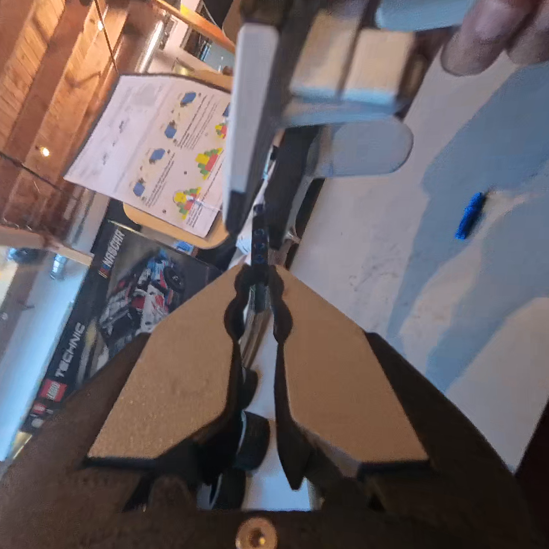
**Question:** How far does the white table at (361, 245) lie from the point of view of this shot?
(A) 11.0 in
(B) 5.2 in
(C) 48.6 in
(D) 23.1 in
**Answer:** A

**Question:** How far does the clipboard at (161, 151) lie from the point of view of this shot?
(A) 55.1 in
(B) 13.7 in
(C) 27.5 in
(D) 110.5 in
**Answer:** C

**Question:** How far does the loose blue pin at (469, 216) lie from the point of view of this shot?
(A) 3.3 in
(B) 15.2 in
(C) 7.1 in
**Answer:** C

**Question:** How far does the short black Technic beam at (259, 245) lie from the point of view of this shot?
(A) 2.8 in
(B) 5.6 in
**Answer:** B

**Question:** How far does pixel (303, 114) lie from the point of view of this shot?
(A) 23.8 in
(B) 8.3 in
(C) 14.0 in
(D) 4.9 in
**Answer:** D

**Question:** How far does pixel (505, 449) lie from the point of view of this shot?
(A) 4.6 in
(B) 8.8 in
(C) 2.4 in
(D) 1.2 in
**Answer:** A

